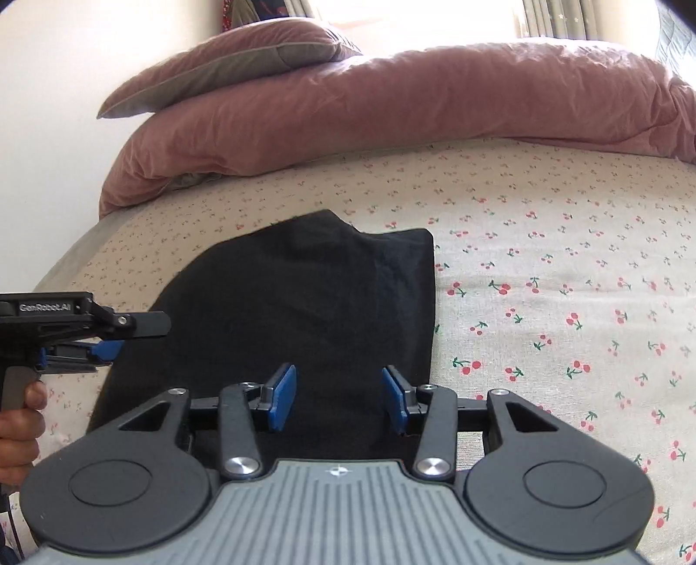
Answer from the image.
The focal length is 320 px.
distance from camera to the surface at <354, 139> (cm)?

46.9 cm

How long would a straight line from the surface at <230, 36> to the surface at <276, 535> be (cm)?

71.9 cm

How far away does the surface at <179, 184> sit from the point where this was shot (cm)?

64.2 cm

